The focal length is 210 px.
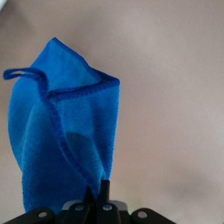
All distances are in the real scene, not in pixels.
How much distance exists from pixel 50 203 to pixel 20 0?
34.0cm

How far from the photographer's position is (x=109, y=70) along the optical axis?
47.4 cm

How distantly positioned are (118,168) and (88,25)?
1.520ft

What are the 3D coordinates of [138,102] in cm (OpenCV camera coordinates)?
(6.9, -2.5, 55.4)

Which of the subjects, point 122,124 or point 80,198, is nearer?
point 80,198

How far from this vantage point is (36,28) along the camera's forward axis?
1.248 ft

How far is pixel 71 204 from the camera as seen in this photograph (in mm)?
124

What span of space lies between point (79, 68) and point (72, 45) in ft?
0.864

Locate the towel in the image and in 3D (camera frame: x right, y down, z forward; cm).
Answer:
[60, 140], at (-3.4, 1.9, 14.0)

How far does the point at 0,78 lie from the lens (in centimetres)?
41.2

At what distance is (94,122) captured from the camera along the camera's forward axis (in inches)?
6.02

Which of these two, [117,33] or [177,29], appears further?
[177,29]

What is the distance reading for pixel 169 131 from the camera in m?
0.665

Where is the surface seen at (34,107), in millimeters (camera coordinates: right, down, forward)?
(-57, -3, 156)

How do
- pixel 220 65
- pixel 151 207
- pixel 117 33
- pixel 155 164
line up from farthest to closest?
pixel 151 207
pixel 155 164
pixel 220 65
pixel 117 33

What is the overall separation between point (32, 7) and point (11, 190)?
0.508m

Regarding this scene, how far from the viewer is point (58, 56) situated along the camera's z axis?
0.644 ft

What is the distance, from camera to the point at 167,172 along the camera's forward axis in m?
0.812
